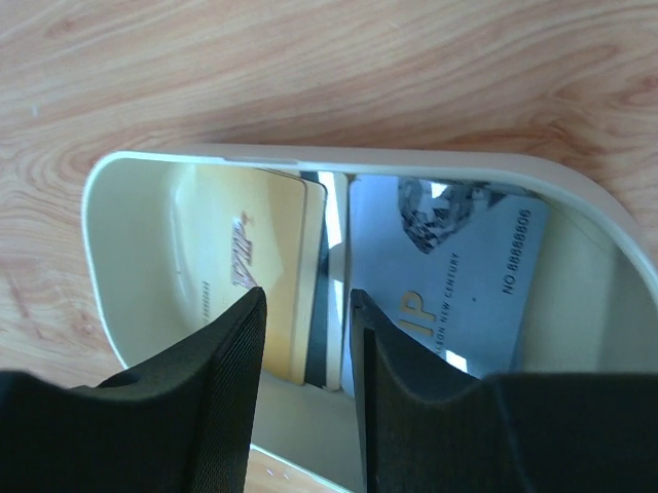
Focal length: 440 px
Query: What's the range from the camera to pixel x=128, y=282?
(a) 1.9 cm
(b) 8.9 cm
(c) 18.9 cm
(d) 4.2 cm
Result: (c) 18.9 cm
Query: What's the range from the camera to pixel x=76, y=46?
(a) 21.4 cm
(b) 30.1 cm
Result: (a) 21.4 cm
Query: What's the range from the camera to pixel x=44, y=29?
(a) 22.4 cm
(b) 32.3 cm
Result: (a) 22.4 cm
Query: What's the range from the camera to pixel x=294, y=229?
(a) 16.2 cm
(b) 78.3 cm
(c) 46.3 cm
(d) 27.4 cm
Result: (a) 16.2 cm
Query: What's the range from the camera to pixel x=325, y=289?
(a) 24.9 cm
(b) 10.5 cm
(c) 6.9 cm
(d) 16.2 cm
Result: (d) 16.2 cm
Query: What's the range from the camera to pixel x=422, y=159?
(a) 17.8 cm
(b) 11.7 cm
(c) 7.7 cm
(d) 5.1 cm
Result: (b) 11.7 cm
